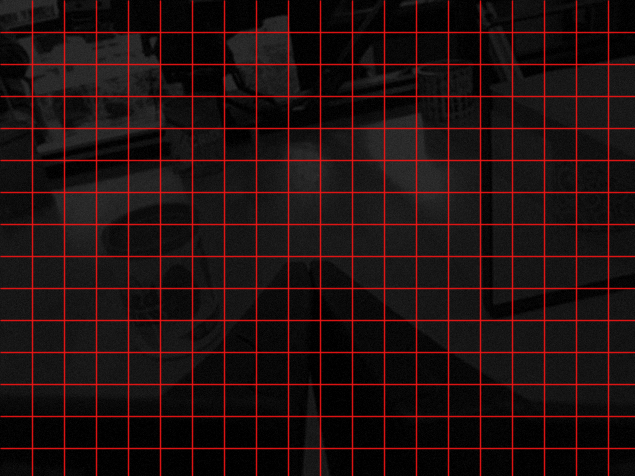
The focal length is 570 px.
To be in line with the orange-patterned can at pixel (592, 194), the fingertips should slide 23.6 cm to the right.
